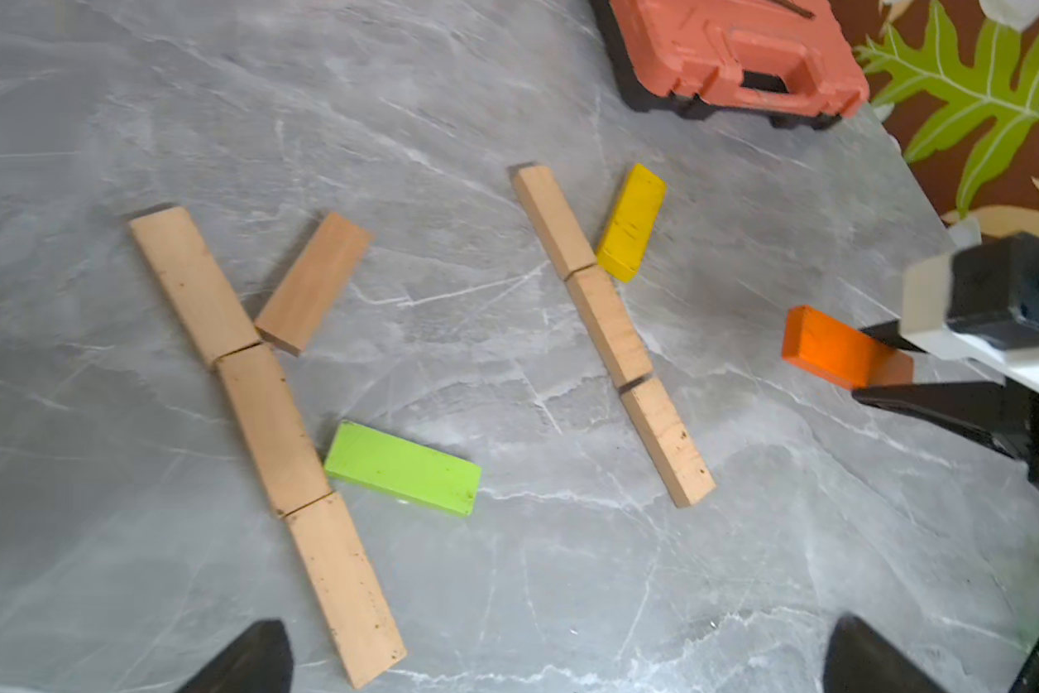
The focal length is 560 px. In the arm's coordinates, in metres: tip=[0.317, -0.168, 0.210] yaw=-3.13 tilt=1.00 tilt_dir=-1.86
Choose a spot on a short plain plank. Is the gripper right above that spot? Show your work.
Short plain plank: at (313, 283)
Where the gripper would land: (381, 642)
Error right in the picture ≈ -0.055 m
Error up in the picture ≈ 0.157 m
Picture right, in the arm's axes = (cos(yaw), sin(yaw)) = (cos(-3.13), sin(-3.13)) = (-1.000, -0.012)
Picture up, in the arm's axes = (-sin(yaw), cos(yaw)) = (0.012, -1.000)
Move = error right · picture right + error up · picture up = -0.055 · (-1.000, -0.012) + 0.157 · (0.012, -1.000) = (0.057, -0.156) m
Target = tip + move = (0.317, -0.168) + (0.057, -0.156) = (0.374, -0.324) m
Distance to move = √(0.057² + (-0.156)²) = 0.166 m
Lined up (within 0.02 m)? 0.166 ≥ 0.02, so no
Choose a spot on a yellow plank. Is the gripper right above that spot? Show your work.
Yellow plank: at (632, 220)
Where the gripper would land: (381, 642)
Error right in the picture ≈ 0.145 m
Error up in the picture ≈ 0.254 m
Picture right, in the arm's axes = (cos(yaw), sin(yaw)) = (cos(-3.13), sin(-3.13)) = (-1.000, -0.012)
Picture up, in the arm's axes = (-sin(yaw), cos(yaw)) = (0.012, -1.000)
Move = error right · picture right + error up · picture up = 0.145 · (-1.000, -0.012) + 0.254 · (0.012, -1.000) = (-0.142, -0.256) m
Target = tip + move = (0.317, -0.168) + (-0.142, -0.256) = (0.175, -0.424) m
Distance to move = √((-0.142)² + (-0.256)²) = 0.293 m
Lined up (within 0.02 m)? 0.293 ≥ 0.02, so no
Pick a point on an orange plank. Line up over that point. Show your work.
Orange plank: at (838, 358)
Where the gripper would land: (381, 642)
Error right in the picture ≈ 0.213 m
Error up in the picture ≈ 0.129 m
Picture right, in the arm's axes = (cos(yaw), sin(yaw)) = (cos(-3.13), sin(-3.13)) = (-1.000, -0.012)
Picture up, in the arm's axes = (-sin(yaw), cos(yaw)) = (0.012, -1.000)
Move = error right · picture right + error up · picture up = 0.213 · (-1.000, -0.012) + 0.129 · (0.012, -1.000) = (-0.211, -0.132) m
Target = tip + move = (0.317, -0.168) + (-0.211, -0.132) = (0.106, -0.300) m
Distance to move = √((-0.211)² + (-0.132)²) = 0.249 m
Lined up to begin with (within 0.02 m)? 0.249 ≥ 0.02, so no
